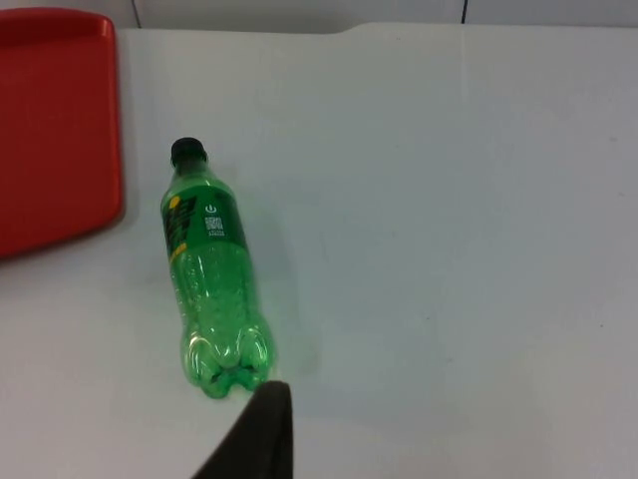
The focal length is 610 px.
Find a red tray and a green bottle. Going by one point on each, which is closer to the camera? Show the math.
Red tray: at (55, 120), depth ≈ 62.4 cm
Green bottle: at (211, 270), depth ≈ 42.6 cm
Comparison: 42.6 < 62.4
Closer: green bottle
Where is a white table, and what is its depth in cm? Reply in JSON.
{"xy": [449, 250], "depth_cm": 50.6}
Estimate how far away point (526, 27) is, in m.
0.713
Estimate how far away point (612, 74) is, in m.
0.652
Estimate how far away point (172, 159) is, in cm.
53.6
